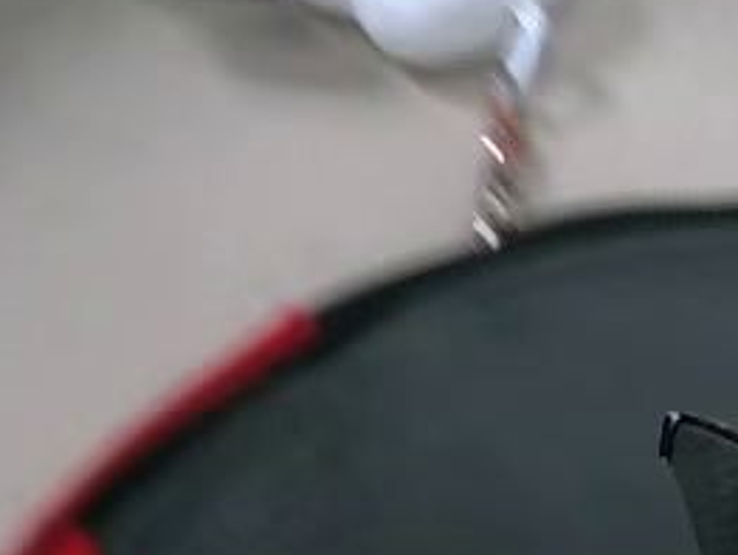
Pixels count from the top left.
What depth would a depth sensor at the camera report for the spot at column 429, row 240, in metres? Answer in a sentence. Answer: It's about 0.226 m away.
When you look at this photo, can you tell me which of the two, the spot at column 592, row 116 or the spot at column 516, row 483, is positioned farther away from the camera that took it? Answer in a sentence. Answer: That would be the spot at column 592, row 116.
What's the depth of the spot at column 99, row 516 in this frame, in metres? Tell me briefly. Answer: Close to 0.176 m.
